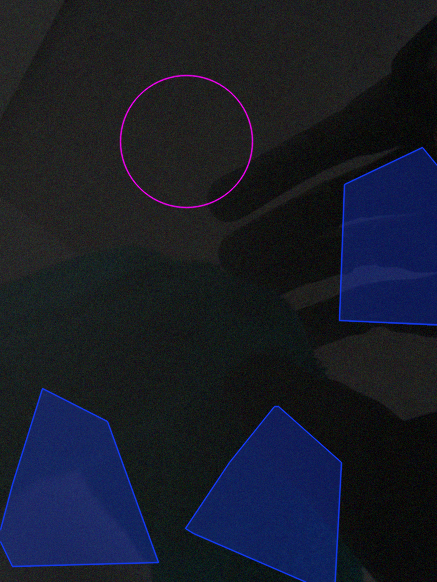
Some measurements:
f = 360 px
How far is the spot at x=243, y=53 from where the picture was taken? Around 53.4 centimetres.
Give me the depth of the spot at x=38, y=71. I'd say 55.4 centimetres.
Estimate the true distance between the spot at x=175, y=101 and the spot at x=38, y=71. Just about 21.9 centimetres.
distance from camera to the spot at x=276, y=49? 53.1 centimetres or so.
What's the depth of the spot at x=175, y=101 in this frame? About 55.8 centimetres from the camera.
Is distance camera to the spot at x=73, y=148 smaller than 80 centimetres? yes
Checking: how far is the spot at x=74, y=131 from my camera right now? Roughly 57.9 centimetres from the viewpoint.
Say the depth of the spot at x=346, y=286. It's about 63.8 centimetres away.
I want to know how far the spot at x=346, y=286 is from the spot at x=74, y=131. It comes to 53.3 centimetres.
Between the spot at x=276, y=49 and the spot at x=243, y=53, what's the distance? Estimated: 4.9 centimetres.
